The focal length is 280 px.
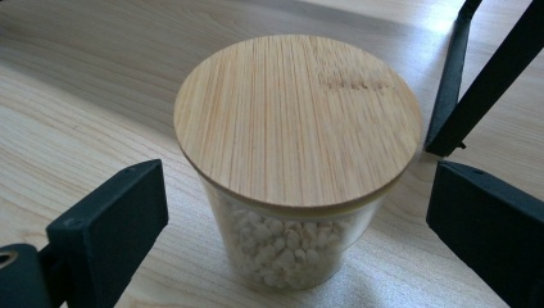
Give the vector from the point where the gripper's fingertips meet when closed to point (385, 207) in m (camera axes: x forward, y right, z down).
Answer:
(0.046, 0.055, 0.023)

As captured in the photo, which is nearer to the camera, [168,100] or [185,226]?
[185,226]

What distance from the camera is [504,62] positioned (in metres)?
0.127

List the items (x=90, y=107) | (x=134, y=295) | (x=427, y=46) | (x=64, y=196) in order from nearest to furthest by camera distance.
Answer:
(x=134, y=295) → (x=64, y=196) → (x=90, y=107) → (x=427, y=46)

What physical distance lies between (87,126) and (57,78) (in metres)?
0.074

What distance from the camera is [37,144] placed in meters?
0.188

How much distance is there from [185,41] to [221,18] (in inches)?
2.29

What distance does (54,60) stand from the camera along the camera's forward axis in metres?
0.249

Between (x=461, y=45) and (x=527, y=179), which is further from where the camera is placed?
(x=461, y=45)

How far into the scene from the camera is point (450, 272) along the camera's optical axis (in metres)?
0.135

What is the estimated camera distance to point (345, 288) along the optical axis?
5.17 inches

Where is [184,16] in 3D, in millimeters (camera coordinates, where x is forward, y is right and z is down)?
(307, -97, -153)

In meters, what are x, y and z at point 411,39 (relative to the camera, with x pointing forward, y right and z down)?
(0.272, 0.136, -0.113)

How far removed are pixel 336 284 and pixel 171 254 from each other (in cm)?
8.3

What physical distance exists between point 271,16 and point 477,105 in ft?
0.770

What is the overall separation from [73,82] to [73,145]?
75 millimetres

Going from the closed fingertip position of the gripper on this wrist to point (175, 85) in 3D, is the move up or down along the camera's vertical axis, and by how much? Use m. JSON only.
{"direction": "up", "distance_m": 0.063}

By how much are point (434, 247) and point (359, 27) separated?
23.0 centimetres

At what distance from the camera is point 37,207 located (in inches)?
6.24

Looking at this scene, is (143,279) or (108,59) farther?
(108,59)

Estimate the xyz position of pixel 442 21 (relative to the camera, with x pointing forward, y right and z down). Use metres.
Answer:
(0.297, 0.182, -0.143)

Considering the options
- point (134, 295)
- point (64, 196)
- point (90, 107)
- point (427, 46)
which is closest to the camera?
point (134, 295)

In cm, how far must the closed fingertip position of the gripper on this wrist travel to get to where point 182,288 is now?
7.9

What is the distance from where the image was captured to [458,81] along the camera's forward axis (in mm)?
215

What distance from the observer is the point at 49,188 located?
167 millimetres

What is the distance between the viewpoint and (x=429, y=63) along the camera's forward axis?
0.795 ft

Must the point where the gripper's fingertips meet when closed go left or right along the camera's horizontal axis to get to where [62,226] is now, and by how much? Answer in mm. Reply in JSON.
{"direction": "left", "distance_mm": 51}
